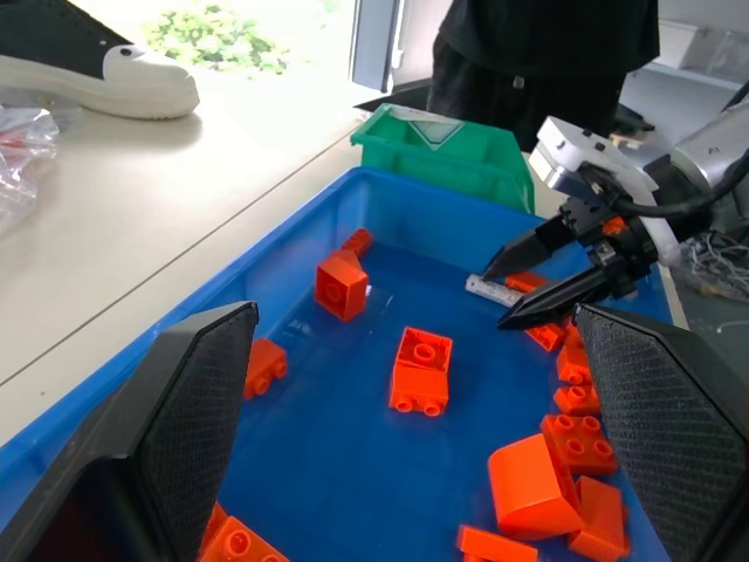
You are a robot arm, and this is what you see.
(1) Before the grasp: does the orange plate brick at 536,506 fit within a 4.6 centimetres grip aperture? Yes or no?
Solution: yes
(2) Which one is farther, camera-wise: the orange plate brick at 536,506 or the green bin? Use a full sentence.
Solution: Given the orange plate brick at 536,506 and the green bin, the farther one from the lens is the green bin.
